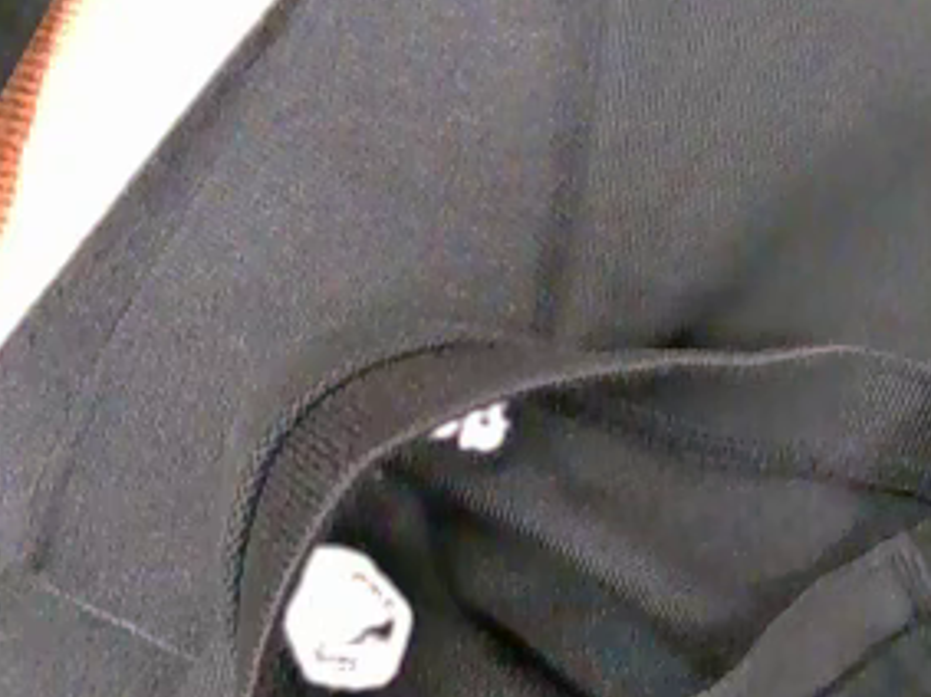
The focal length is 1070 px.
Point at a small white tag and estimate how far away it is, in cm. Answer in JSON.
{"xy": [347, 613], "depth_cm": 13.4}
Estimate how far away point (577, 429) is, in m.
0.152
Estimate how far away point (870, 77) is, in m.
0.179
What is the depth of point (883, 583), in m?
0.168
